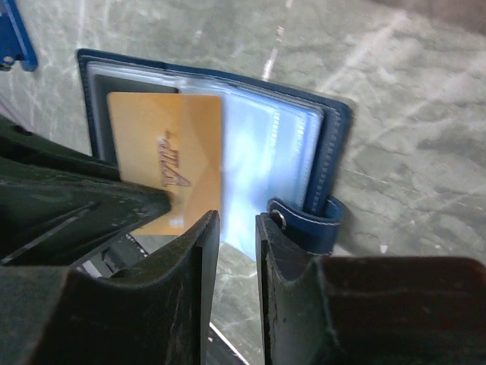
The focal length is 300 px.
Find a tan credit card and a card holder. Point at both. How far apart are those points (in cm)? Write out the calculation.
Tan credit card: at (165, 133), depth ≈ 15.1 cm
Card holder: at (284, 133), depth ≈ 13.3 cm
Offset across the image ≈ 5.8 cm
Depth offset = 15.1 − 13.3 = 1.8 cm
Total distance = √(offset across the image² + depth offset²) = √(5.8² + 1.8²) = 6.1 cm
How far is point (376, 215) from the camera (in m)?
0.127
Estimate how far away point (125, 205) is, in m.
0.157
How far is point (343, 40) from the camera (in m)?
0.113
